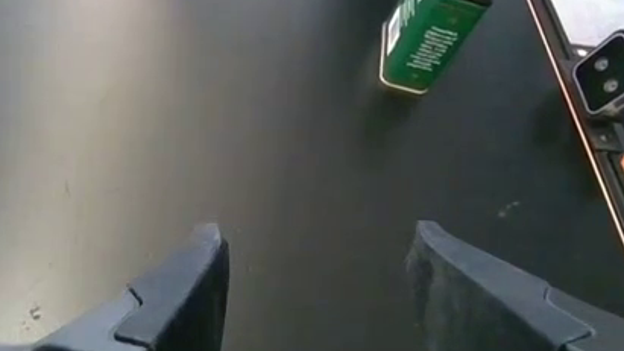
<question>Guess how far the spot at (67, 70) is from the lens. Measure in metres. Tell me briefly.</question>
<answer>0.264 m or so.</answer>
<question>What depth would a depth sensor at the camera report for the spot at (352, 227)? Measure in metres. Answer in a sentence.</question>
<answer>It's roughly 0.269 m from the lens.</answer>
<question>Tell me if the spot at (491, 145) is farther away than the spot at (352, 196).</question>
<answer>Yes.</answer>
